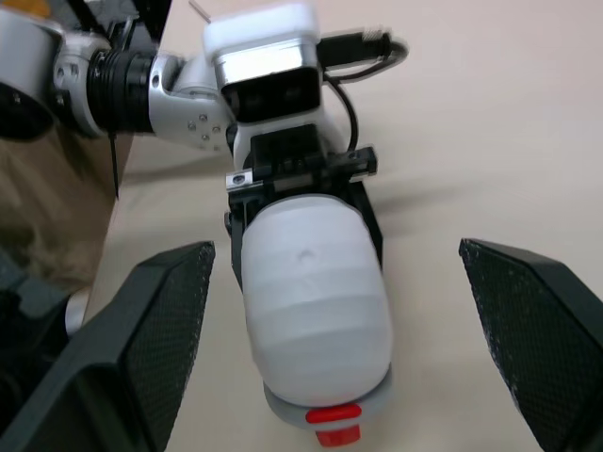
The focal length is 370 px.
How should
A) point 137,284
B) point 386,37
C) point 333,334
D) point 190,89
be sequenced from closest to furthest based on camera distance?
point 137,284 < point 333,334 < point 386,37 < point 190,89

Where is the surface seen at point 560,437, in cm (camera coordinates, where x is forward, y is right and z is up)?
(6.5, 4.7, -3.8)

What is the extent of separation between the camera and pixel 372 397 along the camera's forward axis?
124 mm

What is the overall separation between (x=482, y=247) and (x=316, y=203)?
6.7cm

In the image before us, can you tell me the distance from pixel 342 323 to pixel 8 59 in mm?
285

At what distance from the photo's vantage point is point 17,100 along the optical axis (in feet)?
0.817

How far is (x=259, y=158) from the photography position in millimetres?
194

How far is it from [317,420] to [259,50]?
0.146 metres

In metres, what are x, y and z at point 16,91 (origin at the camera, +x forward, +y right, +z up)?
(0.245, -0.194, 0.093)

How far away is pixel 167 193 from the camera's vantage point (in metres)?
0.309

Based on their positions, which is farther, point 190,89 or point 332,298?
point 190,89

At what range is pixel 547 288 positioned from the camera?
0.223 feet

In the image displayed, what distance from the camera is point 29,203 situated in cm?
68.8

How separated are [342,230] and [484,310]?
2.15 inches

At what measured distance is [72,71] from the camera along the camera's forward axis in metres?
0.260

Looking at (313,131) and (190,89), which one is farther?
(190,89)

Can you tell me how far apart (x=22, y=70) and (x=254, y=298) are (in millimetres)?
252

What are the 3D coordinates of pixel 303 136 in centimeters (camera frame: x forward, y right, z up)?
(19.2, 0.1, 4.8)

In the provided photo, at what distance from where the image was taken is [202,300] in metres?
0.096

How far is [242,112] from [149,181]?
18.4cm

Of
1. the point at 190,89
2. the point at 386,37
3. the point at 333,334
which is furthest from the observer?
the point at 190,89

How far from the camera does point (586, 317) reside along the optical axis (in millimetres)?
61
